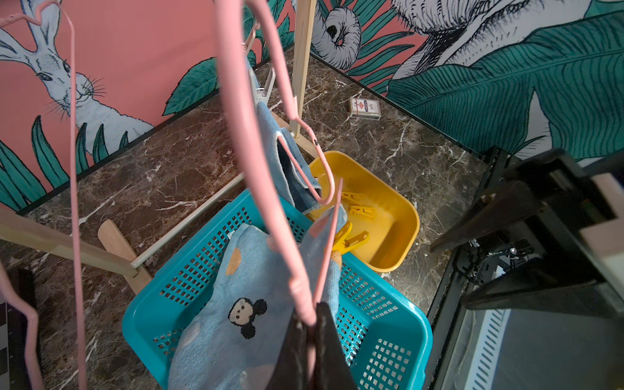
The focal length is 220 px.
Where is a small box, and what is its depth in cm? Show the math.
Location: (364, 108)
Endpoints: (349, 107), (379, 110)
Size in pixels = sqrt((379 - 349)**2 + (110 - 107)**2) = 30 px
True size ~ 9.0 cm
Distance from the camera = focal length * true size / size in pixels = 220 * 9.0 / 30 = 66.0 cm
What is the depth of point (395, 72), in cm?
69.0
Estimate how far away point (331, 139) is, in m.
0.584
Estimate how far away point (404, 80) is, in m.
0.689
